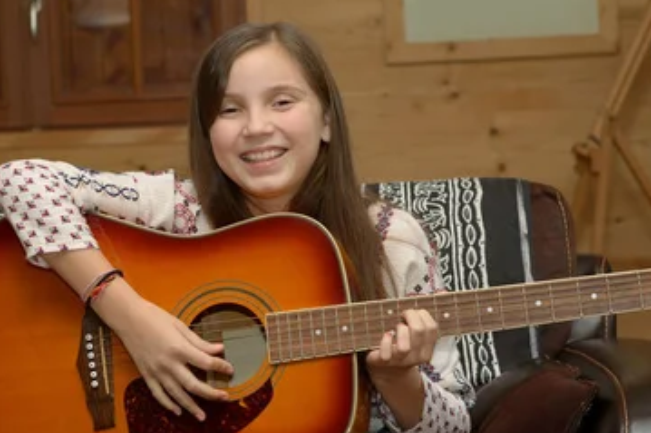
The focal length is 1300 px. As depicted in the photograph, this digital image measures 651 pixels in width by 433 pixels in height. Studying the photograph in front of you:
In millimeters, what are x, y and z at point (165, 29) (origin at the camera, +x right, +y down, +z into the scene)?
(-452, -529, 3691)

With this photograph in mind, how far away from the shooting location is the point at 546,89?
3.67m

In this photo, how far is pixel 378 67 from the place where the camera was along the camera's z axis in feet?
12.1

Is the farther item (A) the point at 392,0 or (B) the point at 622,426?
(A) the point at 392,0

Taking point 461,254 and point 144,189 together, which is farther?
point 461,254

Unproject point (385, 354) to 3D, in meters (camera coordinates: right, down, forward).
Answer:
(0.07, 0.17, 1.56)

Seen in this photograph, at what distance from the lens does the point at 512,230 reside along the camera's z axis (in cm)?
224

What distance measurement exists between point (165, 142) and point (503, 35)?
99 centimetres

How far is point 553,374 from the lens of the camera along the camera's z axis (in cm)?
185

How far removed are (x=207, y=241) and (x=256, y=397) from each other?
0.73 ft

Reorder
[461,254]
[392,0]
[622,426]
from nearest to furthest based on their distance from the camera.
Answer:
[622,426] → [461,254] → [392,0]

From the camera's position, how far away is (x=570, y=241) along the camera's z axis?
2.24 metres

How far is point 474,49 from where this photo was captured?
3.65 m

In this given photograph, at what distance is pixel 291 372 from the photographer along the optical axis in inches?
63.4

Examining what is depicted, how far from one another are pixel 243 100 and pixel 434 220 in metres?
0.58

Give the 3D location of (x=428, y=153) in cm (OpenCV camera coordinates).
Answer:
(29, -18, 368)

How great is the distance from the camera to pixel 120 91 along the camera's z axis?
369 cm

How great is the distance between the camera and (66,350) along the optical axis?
5.53 ft

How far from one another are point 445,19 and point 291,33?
6.21 ft

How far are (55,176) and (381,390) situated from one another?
534mm

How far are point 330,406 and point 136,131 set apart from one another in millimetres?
2200

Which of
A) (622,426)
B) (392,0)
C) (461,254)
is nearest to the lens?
(622,426)

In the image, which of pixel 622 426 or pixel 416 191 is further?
pixel 416 191
